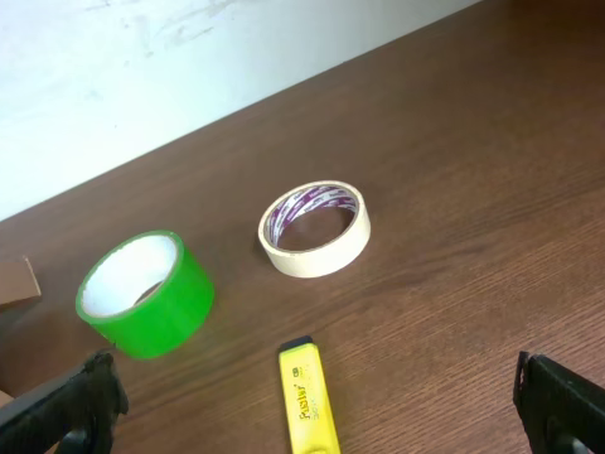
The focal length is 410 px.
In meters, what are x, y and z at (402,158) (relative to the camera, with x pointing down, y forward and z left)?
(-0.067, 0.395, -0.098)

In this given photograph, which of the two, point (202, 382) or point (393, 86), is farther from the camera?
point (393, 86)

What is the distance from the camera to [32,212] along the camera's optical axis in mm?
581

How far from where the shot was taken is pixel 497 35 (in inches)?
20.65

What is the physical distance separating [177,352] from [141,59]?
40.0 centimetres

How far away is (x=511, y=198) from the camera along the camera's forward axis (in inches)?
12.28

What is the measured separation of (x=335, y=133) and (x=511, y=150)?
194 millimetres

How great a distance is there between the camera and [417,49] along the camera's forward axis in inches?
22.45

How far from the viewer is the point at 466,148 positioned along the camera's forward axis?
375 mm

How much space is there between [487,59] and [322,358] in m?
0.422

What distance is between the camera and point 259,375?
0.273m

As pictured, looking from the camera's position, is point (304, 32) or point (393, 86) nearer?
point (393, 86)

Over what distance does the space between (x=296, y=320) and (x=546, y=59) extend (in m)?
0.407

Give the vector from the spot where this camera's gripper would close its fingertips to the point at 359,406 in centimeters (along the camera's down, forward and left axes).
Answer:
(7.0, 14.0, -2.9)

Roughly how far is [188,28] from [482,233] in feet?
1.471

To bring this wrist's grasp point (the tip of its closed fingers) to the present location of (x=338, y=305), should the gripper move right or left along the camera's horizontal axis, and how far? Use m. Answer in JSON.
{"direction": "right", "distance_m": 0.022}

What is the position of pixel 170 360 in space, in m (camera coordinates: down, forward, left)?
(0.099, 0.307, 0.097)

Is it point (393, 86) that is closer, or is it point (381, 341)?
point (381, 341)

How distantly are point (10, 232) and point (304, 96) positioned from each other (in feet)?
1.423

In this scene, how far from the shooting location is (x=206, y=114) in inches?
23.65

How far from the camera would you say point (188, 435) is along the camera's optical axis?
10.17 inches

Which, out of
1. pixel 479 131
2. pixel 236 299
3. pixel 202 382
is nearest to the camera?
pixel 202 382

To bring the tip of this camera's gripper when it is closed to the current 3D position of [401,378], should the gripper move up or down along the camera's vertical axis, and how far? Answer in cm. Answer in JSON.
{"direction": "down", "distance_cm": 5.5}

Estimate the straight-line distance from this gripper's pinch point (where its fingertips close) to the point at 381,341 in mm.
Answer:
177

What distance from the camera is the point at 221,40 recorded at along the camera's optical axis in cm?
55.2

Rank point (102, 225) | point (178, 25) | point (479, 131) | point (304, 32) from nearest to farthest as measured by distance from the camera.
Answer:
point (479, 131)
point (102, 225)
point (178, 25)
point (304, 32)

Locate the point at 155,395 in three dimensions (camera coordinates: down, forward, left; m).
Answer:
(0.117, 0.289, 0.102)
